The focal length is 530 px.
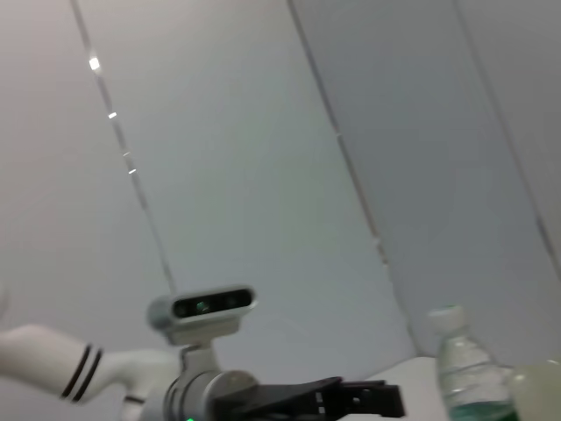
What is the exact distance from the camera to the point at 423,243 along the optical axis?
0.915 m

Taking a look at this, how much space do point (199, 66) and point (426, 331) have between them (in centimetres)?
65.1

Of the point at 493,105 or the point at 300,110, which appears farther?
the point at 300,110

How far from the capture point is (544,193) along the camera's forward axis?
65.8cm

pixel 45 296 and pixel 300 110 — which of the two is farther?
pixel 300 110

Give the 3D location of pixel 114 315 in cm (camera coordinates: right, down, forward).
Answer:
(-28.2, 17.0, 87.7)

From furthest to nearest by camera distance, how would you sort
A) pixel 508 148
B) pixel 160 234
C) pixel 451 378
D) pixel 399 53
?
pixel 160 234, pixel 399 53, pixel 508 148, pixel 451 378

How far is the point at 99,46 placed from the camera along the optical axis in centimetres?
94.7

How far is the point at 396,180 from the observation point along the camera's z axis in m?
0.927

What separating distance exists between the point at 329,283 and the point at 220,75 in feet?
1.459

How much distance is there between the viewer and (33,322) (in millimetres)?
834

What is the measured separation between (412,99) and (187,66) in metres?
0.425

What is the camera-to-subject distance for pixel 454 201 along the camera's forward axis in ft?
2.657

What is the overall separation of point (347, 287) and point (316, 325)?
0.095 metres

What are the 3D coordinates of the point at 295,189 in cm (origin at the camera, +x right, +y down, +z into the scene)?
(1.8, -4.2, 101.6)

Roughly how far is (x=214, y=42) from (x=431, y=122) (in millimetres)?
456

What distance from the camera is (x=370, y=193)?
1.019 metres

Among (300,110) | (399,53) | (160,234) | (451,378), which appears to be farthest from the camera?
(300,110)

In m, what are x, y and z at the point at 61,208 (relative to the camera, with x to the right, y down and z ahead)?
(-0.368, -0.006, 0.877)

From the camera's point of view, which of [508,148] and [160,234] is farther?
[160,234]

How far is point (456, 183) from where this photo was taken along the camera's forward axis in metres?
0.794

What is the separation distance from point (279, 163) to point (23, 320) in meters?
0.507

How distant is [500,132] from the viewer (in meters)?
0.693
